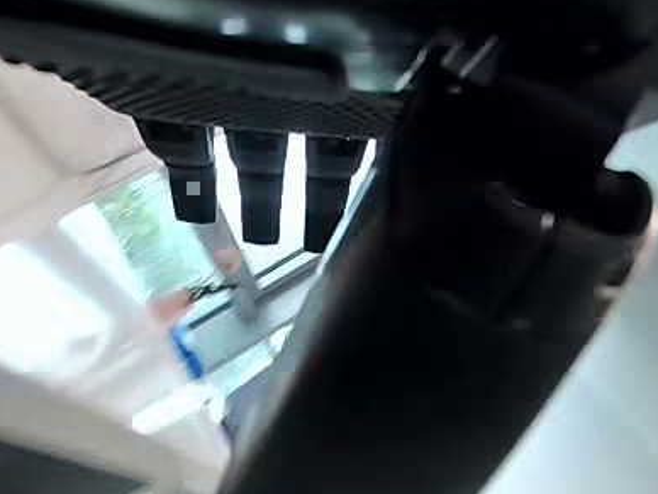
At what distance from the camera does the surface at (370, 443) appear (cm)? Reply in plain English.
In this image, the depth of the surface at (370, 443) is roughly 6.8cm.
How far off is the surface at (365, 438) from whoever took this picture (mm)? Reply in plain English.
The distance from the camera to the surface at (365, 438) is 68mm.
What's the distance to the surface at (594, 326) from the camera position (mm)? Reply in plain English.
From the lens, the surface at (594, 326) is about 59mm away.
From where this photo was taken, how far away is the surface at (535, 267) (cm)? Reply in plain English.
The surface at (535, 267) is at a depth of 5.6cm.
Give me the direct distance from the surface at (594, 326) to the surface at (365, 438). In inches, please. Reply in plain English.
A string stretched from the surface at (594, 326) to the surface at (365, 438) would measure 1.3in.
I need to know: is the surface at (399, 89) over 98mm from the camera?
no
